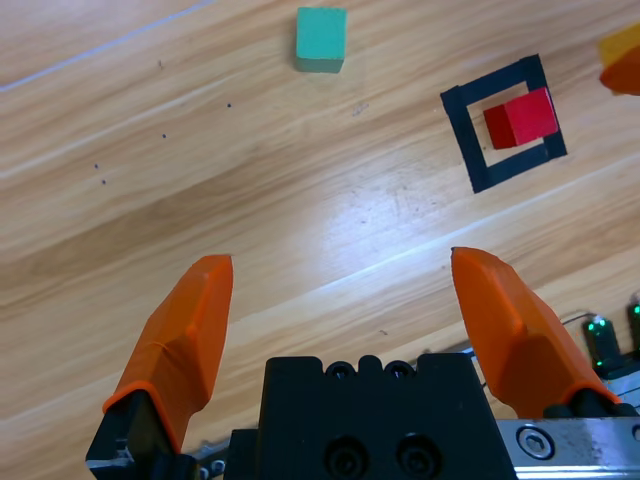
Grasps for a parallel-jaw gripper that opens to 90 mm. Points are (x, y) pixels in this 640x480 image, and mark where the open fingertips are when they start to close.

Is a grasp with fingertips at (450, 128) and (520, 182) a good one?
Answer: No

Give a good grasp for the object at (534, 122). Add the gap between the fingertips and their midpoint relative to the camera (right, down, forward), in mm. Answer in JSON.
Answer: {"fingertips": [[509, 75], [513, 168]], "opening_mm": 85, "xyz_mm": [182, -114, 370]}

